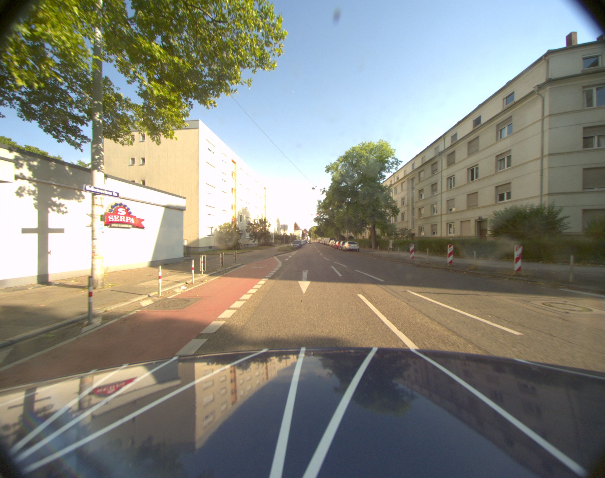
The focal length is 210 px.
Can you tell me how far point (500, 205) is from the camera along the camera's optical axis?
20350 millimetres

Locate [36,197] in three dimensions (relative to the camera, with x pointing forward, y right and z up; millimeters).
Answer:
(7219, -9098, 1494)

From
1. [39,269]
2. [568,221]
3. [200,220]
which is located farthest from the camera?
[200,220]

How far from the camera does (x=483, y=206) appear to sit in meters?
22.4

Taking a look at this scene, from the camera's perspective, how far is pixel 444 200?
2897cm

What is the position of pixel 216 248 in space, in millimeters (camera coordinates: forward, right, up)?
(29202, -12018, -993)

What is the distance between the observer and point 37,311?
16.8 ft

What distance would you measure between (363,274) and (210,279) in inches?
282

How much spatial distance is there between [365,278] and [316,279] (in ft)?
6.78

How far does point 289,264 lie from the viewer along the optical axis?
50.3 ft

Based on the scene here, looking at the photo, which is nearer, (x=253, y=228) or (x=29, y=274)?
(x=29, y=274)

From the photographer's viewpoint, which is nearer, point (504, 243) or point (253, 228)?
point (504, 243)

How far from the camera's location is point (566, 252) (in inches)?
454

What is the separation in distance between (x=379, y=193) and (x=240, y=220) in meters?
23.5

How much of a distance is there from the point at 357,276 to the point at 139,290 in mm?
8413

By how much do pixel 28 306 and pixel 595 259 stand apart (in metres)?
22.6

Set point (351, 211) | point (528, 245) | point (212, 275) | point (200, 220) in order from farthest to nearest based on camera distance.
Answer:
point (351, 211)
point (200, 220)
point (528, 245)
point (212, 275)

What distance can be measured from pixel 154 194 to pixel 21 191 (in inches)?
207

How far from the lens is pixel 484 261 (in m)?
14.2

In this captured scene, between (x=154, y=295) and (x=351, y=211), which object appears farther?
(x=351, y=211)

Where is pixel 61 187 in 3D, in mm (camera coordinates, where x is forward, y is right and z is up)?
(7849, -8930, 1995)

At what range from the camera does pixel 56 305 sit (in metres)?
5.57

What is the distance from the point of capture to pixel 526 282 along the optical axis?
7.62m
